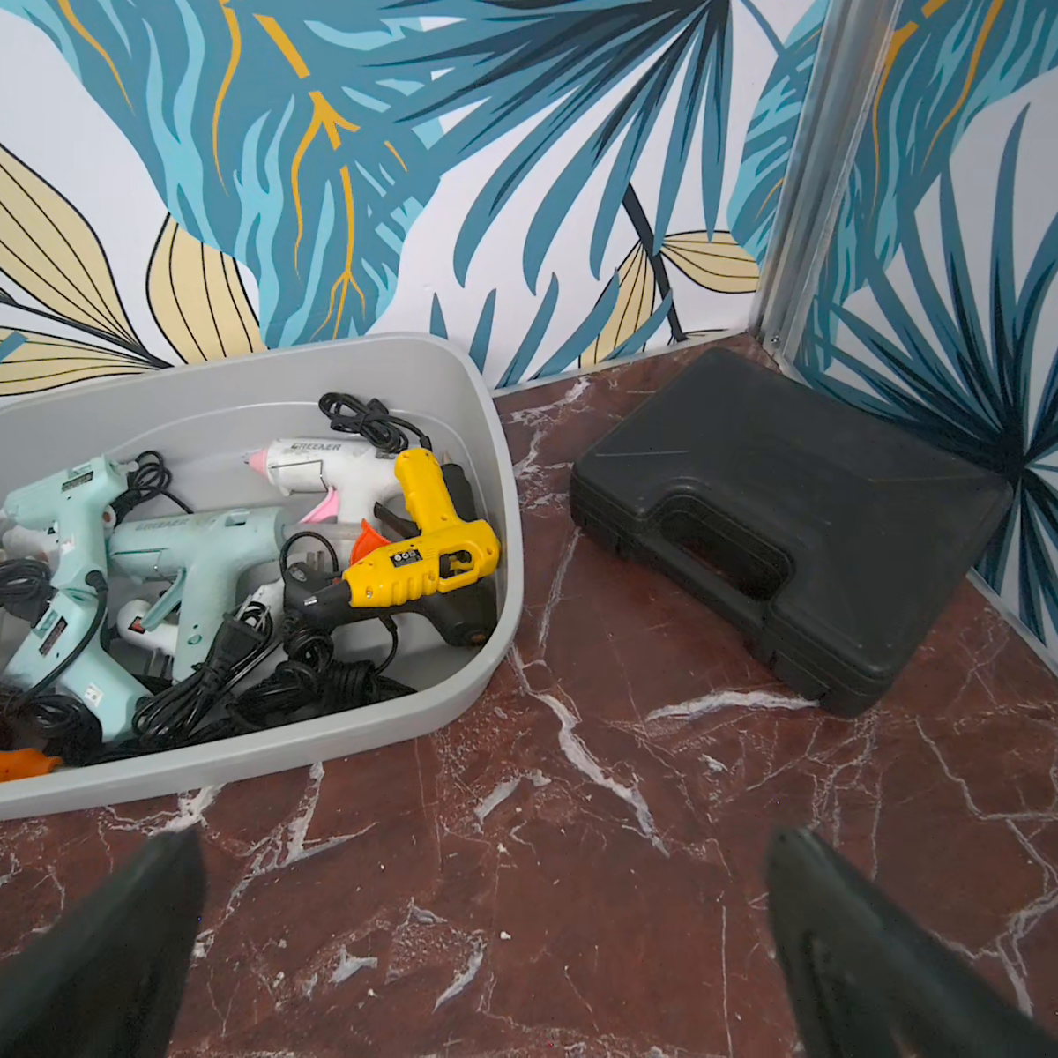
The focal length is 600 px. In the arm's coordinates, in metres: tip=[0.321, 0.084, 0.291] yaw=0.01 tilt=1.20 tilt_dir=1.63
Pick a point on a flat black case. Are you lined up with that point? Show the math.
Flat black case: pixel (792, 521)
Going straight down, the gripper lands at: (547, 1025)
Gap right in the picture ~ 0.176 m
Gap up in the picture ~ 0.234 m
Picture right, in the arm's axes = (cos(yaw), sin(yaw)) = (cos(0.01), sin(0.01)) = (1.000, 0.010)
Picture up, in the arm's axes = (-sin(yaw), cos(yaw)) = (-0.010, 1.000)
Move = gap right * picture right + gap up * picture up = 0.176 * (1.000, 0.010) + 0.234 * (-0.010, 1.000) = (0.174, 0.236) m
Goal = tip + move = (0.321, 0.084) + (0.174, 0.236) = (0.495, 0.320) m
Distance to move = sqrt(0.174**2 + 0.236**2) = 0.293 m
Lined up (within 0.02 m)? 0.293 >= 0.02, so no
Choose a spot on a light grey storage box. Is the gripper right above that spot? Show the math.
Light grey storage box: pixel (107, 788)
Going straight down, the gripper lands at: (547, 1025)
Gap right in the picture ~ -0.218 m
Gap up in the picture ~ 0.083 m
Picture right, in the arm's axes = (cos(yaw), sin(yaw)) = (cos(0.01), sin(0.01)) = (1.000, 0.010)
Picture up, in the arm's axes = (-sin(yaw), cos(yaw)) = (-0.010, 1.000)
Move = gap right * picture right + gap up * picture up = -0.218 * (1.000, 0.010) + 0.083 * (-0.010, 1.000) = (-0.219, 0.081) m
Goal = tip + move = (0.321, 0.084) + (-0.219, 0.081) = (0.102, 0.165) m
Distance to move = sqrt((-0.219)**2 + 0.081**2) = 0.233 m
Lined up (within 0.02 m)? 0.233 >= 0.02, so no
